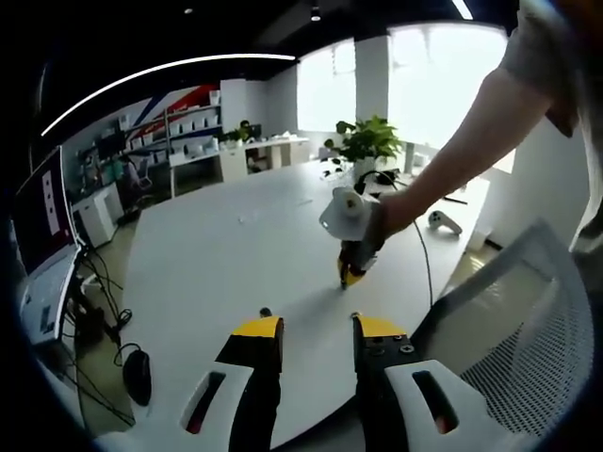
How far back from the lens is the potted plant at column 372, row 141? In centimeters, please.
About 93.8 cm
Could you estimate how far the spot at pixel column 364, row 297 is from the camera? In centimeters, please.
About 37.3 cm
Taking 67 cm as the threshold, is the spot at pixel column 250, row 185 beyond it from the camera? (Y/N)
Y
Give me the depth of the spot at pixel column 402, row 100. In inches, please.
About 89.5 in
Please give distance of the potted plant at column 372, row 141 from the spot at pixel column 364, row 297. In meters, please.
About 0.843 m
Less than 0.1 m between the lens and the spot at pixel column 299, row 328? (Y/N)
N
